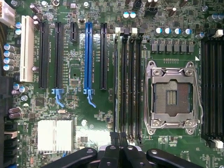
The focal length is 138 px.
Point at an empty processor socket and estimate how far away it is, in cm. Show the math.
Location: (171, 98)
Opposite edges: (172, 68), (172, 127)
Apparent size = 127 - 68 = 59 px
True size ≈ 8.2 cm
Depth = focal length × true size / apparent size = 138 × 8.2 / 59 = 19.2 cm
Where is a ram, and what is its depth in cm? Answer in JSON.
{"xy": [119, 77], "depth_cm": 18.7}
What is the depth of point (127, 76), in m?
0.191
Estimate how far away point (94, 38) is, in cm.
19.2
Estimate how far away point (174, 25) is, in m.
0.195
